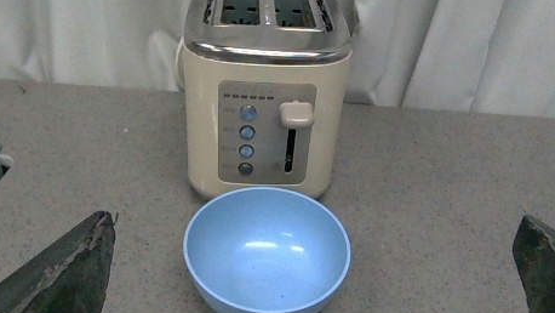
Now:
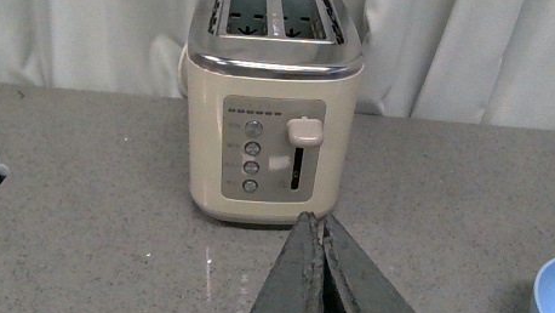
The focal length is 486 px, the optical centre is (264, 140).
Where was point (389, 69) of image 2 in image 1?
[379, 60]
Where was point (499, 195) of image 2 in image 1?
[486, 178]
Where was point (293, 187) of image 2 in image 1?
[287, 170]
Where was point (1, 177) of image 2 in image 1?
[5, 168]
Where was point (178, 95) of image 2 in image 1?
[175, 88]
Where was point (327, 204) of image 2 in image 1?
[320, 186]
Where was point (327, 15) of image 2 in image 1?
[317, 5]
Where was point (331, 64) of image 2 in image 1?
[320, 50]
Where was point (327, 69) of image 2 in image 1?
[317, 55]
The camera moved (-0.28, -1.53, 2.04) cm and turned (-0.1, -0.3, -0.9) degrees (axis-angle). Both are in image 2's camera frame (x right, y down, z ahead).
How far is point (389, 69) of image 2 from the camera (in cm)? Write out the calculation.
In image 1: (379, 60)
Lens distortion: small
Without the rotation = (379, 60) rotated by (0.1, 0.3, 0.9) degrees = (383, 61)
Disparity in y = 61 − 69 = -8 px, too small to triangulate
Depth by eye ≈ 63.0 cm
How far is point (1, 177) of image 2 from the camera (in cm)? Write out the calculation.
In image 1: (5, 168)
Lens distortion: small
Without the rotation = (5, 168) rotated by (0.1, 0.3, 0.9) degrees = (8, 163)
Disparity in y = 163 − 177 = -14 px
Pixels from centre = 163 − 140 = 23 px
Depth = (focal length × move down − pixels from centre × move ahead) ÷ disparity = (486 × (-1.53) − 23 × 2.04) ÷ (-14) = (-743.58 − 46.92) ÷ (-14) = -790.5 ÷ (-14) = 56.5 cm
